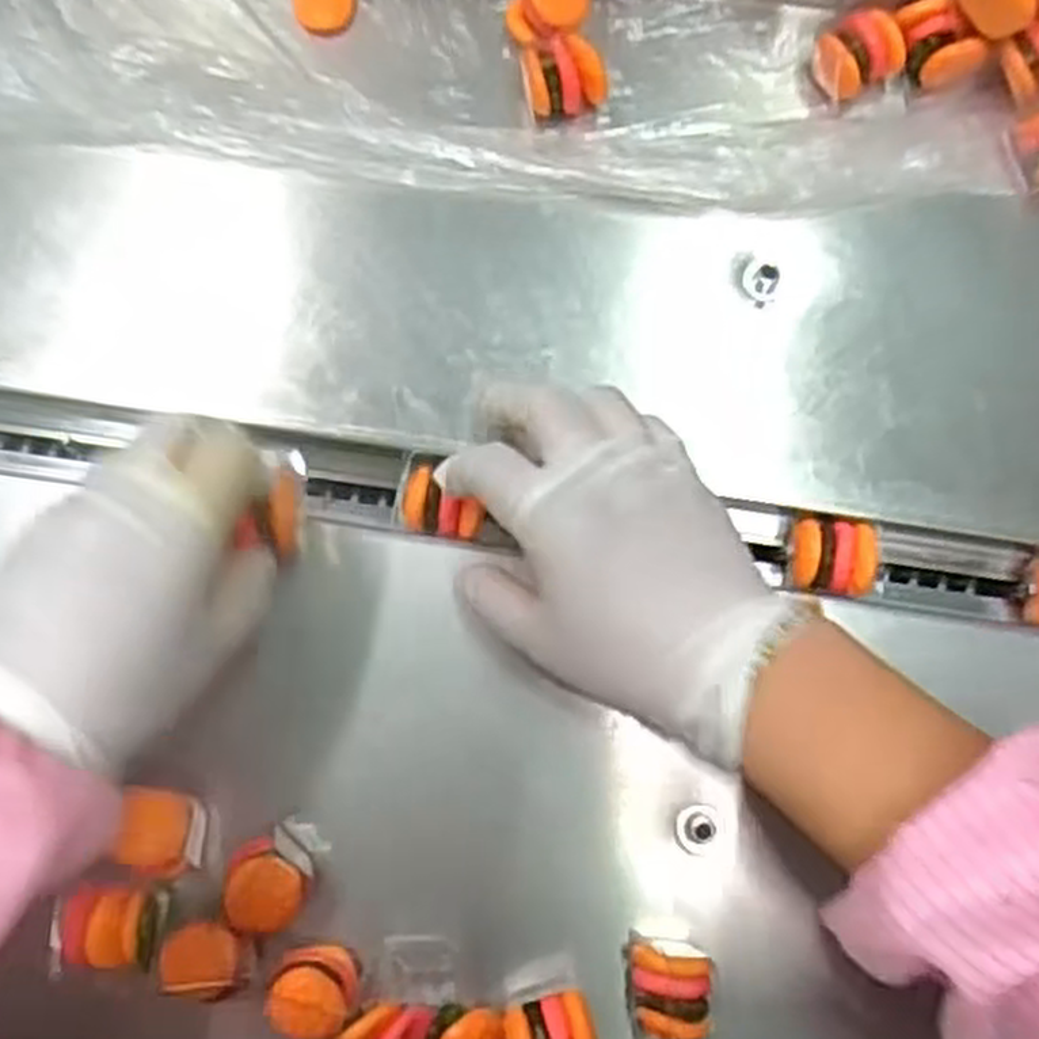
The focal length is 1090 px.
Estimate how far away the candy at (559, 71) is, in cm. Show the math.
Edge pixels: (523, 76), (606, 76)
Actual size ~ 3.6 cm
Size in pixels = 606 - 523 = 83 px
Distance = focal length * actual size / size in pixels = 1090 * 3.6 / 83 = 47.3 cm
